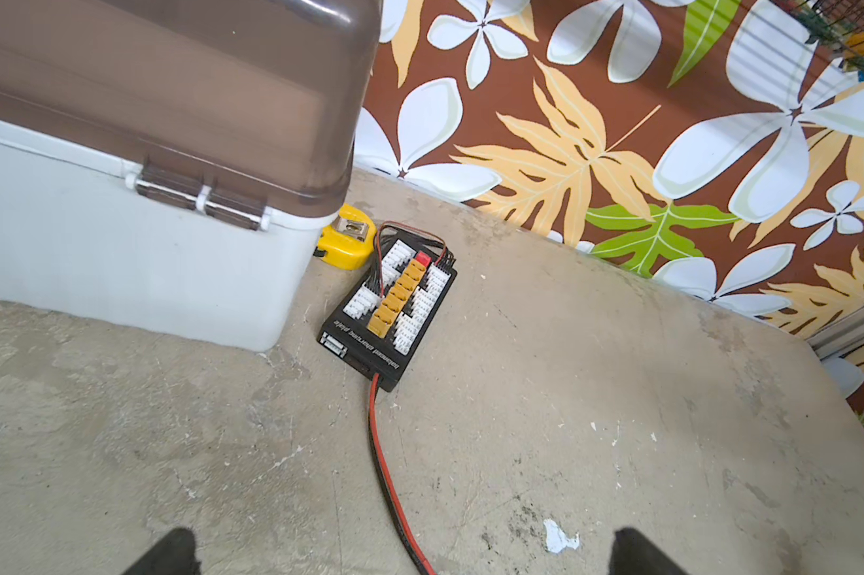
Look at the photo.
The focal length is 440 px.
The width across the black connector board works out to 2.6 in.
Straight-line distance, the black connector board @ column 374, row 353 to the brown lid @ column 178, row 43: 8.4 in.
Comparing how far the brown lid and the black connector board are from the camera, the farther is the black connector board.
